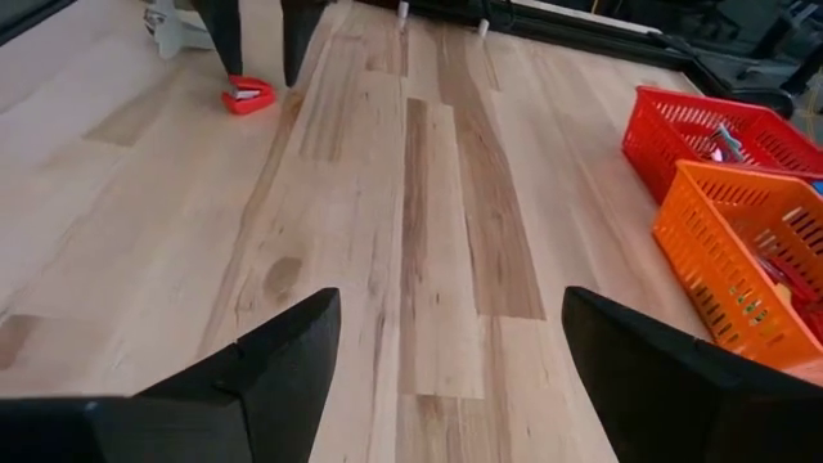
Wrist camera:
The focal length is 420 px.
### Please give the three-axis offset from the jaws to the red stapler at pixel (250,97).
14.2cm left, 4.0cm up and 23.9cm forward

